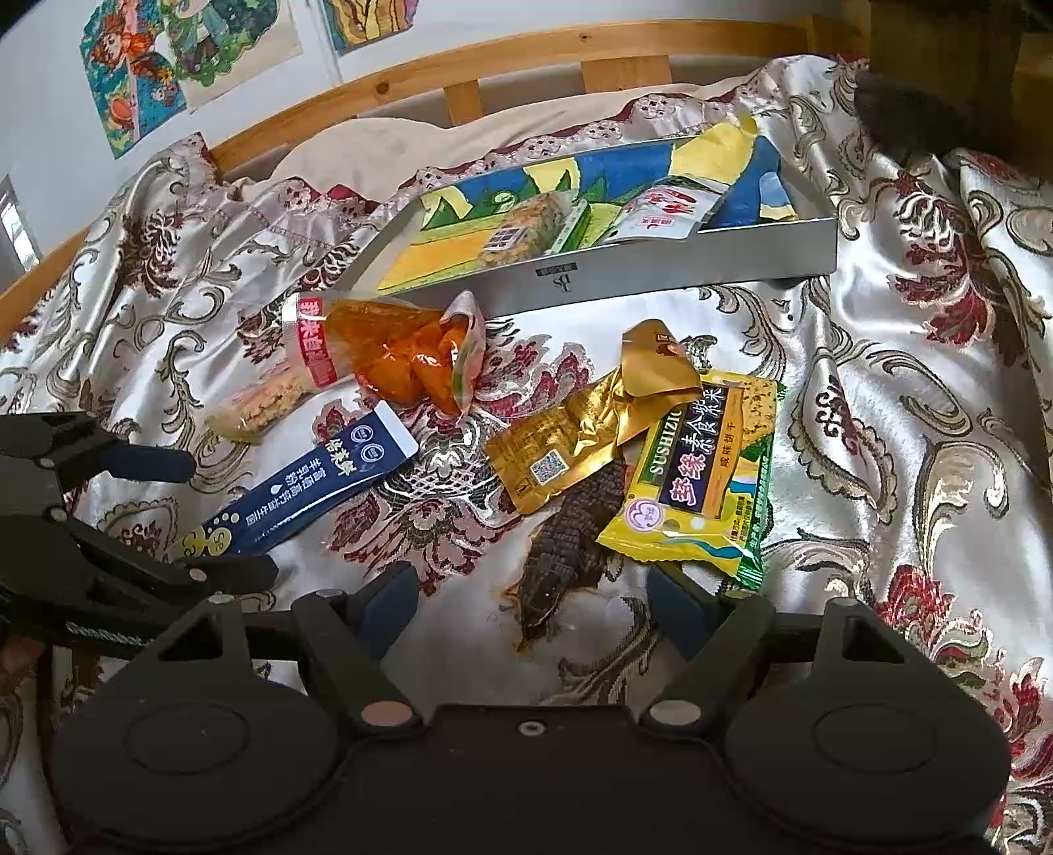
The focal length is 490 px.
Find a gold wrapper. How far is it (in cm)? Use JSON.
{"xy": [543, 455], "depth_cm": 21.0}
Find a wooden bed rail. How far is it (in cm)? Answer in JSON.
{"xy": [630, 54], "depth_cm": 47.6}
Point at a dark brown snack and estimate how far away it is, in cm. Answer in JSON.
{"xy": [565, 559], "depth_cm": 17.3}
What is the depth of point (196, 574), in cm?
14.9
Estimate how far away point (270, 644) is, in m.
0.076
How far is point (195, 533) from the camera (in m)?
0.217
